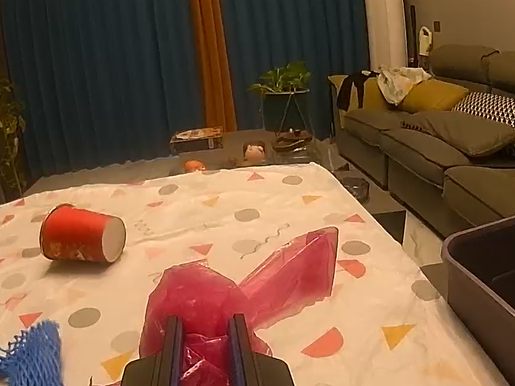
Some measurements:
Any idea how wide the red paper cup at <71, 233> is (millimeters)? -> 57 mm
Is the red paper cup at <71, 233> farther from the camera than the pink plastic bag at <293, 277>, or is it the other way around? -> The red paper cup
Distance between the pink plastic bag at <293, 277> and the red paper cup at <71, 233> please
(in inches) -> 12.3 in
